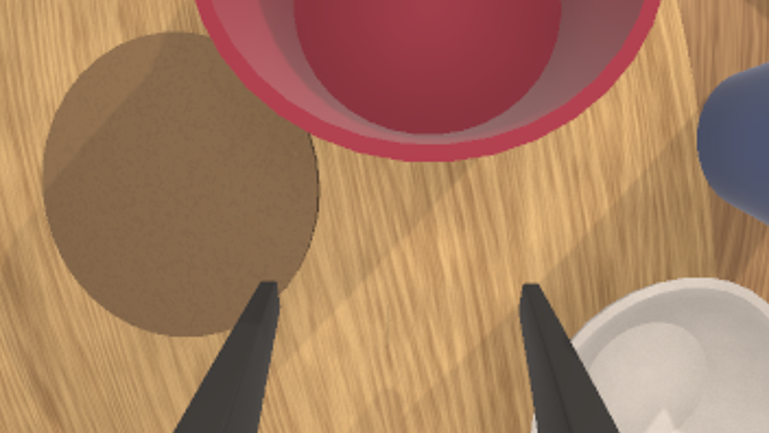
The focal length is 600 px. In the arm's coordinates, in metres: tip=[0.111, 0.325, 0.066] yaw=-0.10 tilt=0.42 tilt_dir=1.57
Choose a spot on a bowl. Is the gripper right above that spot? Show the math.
Bowl: pixel (691, 388)
Spot straight below the gripper: (404, 266)
Offset right in the image ≈ 0.102 m
Offset up in the image ≈ -0.042 m
Image right, in the arm's axes = (cos(yaw), sin(yaw)) = (cos(-0.10), sin(-0.10)) = (0.995, -0.100)
Image up, in the arm's axes = (-sin(yaw), cos(yaw)) = (0.100, 0.995)
Move = offset right × image right + offset up × image up = 0.102 × (0.995, -0.100) + (-0.042) × (0.100, 0.995) = (0.097, -0.052) m
Target = tip + move = (0.111, 0.325) + (0.097, -0.052) = (0.208, 0.273) m
Distance to move = √(0.097² + (-0.052)²) = 0.110 m
Lined up (within 0.02 m)? 0.110 ≥ 0.02, so no
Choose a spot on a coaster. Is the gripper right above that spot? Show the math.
Coaster: pixel (175, 186)
Spot straight below the gripper: (404, 266)
Offset right in the image ≈ -0.074 m
Offset up in the image ≈ 0.026 m
Image right, in the arm's axes = (cos(yaw), sin(yaw)) = (cos(-0.10), sin(-0.10)) = (0.995, -0.100)
Image up, in the arm's axes = (-sin(yaw), cos(yaw)) = (0.100, 0.995)
Move = offset right × image right + offset up × image up = -0.074 × (0.995, -0.100) + 0.026 × (0.100, 0.995) = (-0.071, 0.033) m
Target = tip + move = (0.111, 0.325) + (-0.071, 0.033) = (0.040, 0.358) m
Distance to move = √((-0.071)² + 0.033²) = 0.078 m
Lined up (within 0.02 m)? 0.078 ≥ 0.02, so no
